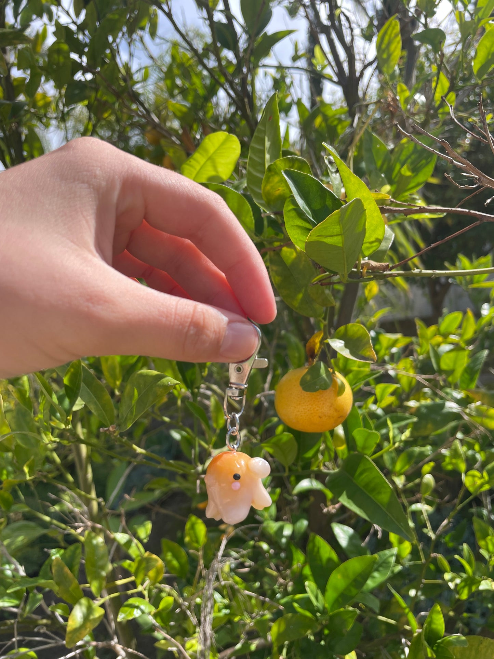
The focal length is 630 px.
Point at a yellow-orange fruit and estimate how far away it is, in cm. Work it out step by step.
Location: (311, 403)
Endpoints: (275, 398), (350, 408)
Size in pixels = √((350 − 275)² + (408 − 398)²) = 76 px
True size ≈ 3.3 cm
Depth = focal length × true size / size in pixels = 630 × 3.3 / 76 = 27.4 cm
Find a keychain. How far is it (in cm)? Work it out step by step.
Location: (234, 463)
Endpoints: (232, 523), (255, 327)
Size in pixels = √((255 − 232)² + (523 − 327)²) = 197 px
True size ≈ 7.7 cm
Depth = focal length × true size / size in pixels = 630 × 7.7 / 197 = 24.6 cm
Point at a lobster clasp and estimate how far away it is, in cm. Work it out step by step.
Location: (244, 371)
Endpoints: (230, 397), (260, 330)
Size in pixels = √((260 − 230)² + (397 − 330)²) = 73 px
True size ≈ 2.9 cm
Depth = focal length × true size / size in pixels = 630 × 2.9 / 73 = 25.0 cm
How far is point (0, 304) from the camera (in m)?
0.195
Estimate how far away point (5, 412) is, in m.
0.282
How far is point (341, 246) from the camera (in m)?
0.221
